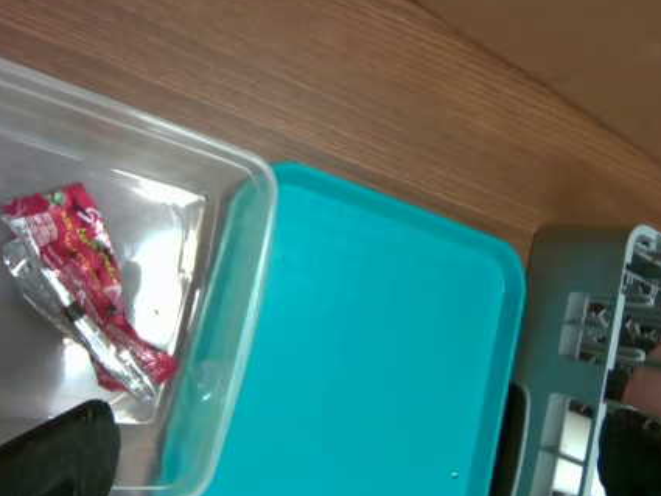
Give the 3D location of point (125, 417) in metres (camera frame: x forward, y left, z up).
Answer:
(0.335, 0.133, -0.110)

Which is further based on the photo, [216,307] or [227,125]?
[227,125]

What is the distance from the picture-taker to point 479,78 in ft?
1.641

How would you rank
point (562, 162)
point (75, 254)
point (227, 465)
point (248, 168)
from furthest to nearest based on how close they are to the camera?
point (562, 162)
point (227, 465)
point (75, 254)
point (248, 168)

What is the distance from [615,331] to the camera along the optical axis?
1.401ft

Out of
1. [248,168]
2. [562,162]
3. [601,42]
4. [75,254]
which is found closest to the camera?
[248,168]

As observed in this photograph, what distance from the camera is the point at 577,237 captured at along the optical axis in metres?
0.488

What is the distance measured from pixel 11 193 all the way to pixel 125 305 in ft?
0.307

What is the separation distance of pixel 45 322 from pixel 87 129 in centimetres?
12.1

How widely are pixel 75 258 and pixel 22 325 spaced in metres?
0.056

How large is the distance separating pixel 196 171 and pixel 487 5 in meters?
0.293

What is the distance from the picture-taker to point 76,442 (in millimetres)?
84

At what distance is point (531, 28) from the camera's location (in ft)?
1.474

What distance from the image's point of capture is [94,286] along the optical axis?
0.307m

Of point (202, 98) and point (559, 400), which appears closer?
point (202, 98)

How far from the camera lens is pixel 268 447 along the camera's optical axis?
1.265 ft

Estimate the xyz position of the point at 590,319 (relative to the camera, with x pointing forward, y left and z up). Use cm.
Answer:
(44.9, -23.8, -6.6)

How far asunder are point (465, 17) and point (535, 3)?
67mm

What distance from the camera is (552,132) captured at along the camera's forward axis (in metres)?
0.549

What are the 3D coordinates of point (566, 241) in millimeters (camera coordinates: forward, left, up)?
(494, -238, 6)

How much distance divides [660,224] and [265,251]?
60.4 centimetres

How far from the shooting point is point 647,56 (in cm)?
44.0

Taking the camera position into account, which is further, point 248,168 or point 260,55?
point 260,55
